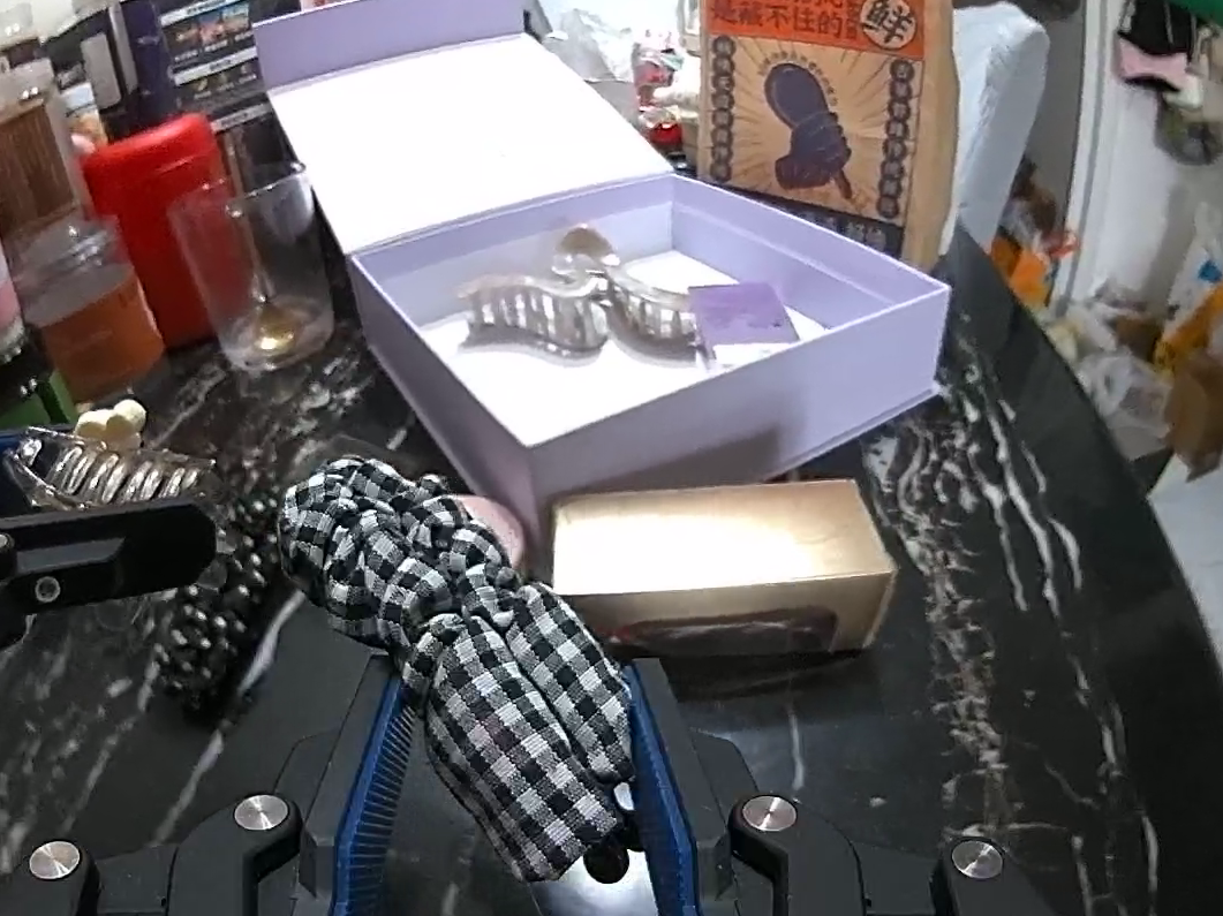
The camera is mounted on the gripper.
Q: Would it be a mistake to describe the checked scrunchie seen at 485,626 as being to the right of the polka-dot scrunchie seen at 220,603 in this photo?
A: no
Q: Would you be wrong to say the polka-dot scrunchie seen at 220,603 is in neither the centre nor the left of the picture?
A: yes
